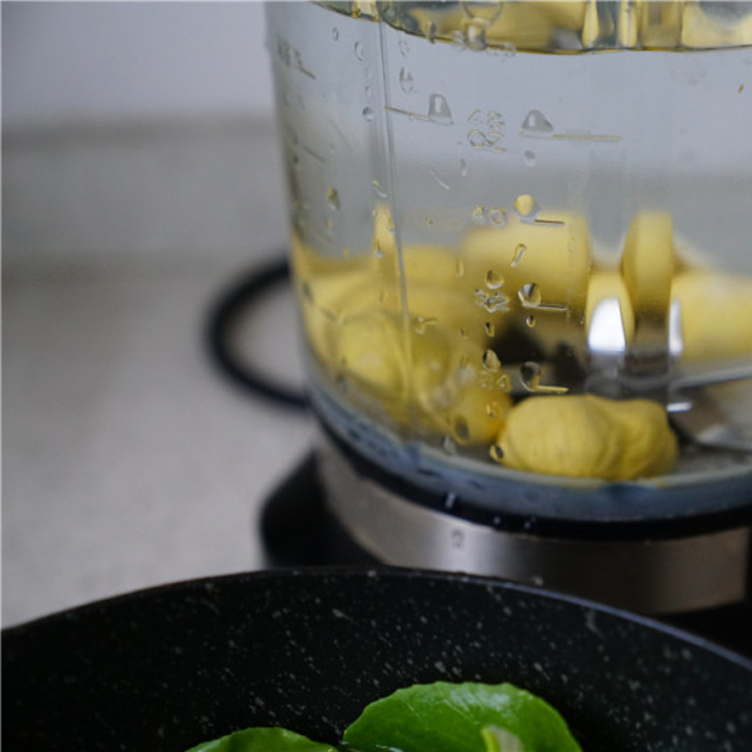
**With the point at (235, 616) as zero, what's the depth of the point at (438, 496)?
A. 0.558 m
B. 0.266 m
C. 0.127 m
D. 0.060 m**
D

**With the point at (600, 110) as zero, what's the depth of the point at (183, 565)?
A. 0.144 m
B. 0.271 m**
A

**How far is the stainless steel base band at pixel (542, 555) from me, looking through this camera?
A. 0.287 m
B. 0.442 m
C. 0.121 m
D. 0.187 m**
B

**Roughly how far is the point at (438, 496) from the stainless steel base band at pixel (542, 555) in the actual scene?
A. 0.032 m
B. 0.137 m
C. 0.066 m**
A

